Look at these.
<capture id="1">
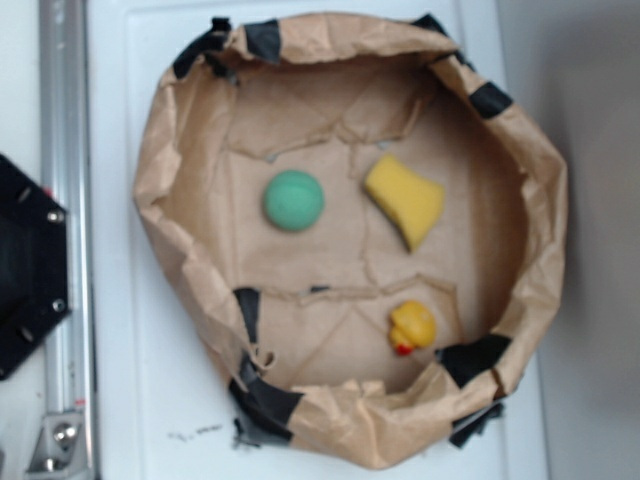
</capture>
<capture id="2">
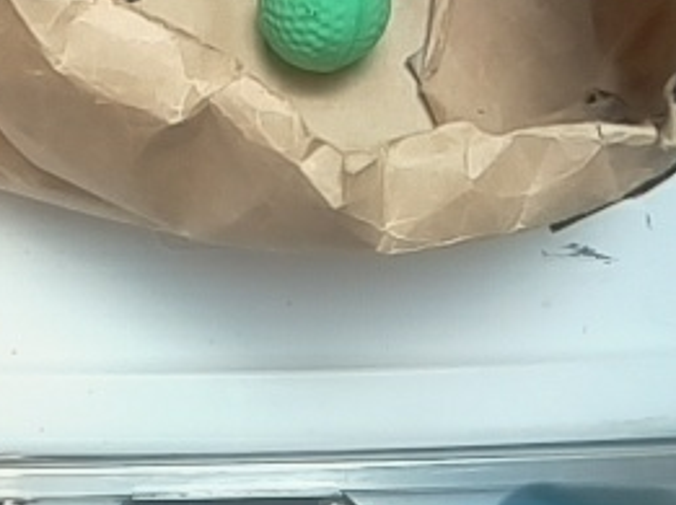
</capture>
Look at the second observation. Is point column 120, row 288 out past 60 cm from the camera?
no
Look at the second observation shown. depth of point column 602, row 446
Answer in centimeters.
32.6 cm
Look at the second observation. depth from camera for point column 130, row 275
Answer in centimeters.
28.8 cm
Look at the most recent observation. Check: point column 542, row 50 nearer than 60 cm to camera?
yes
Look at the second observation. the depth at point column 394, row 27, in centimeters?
30.5 cm
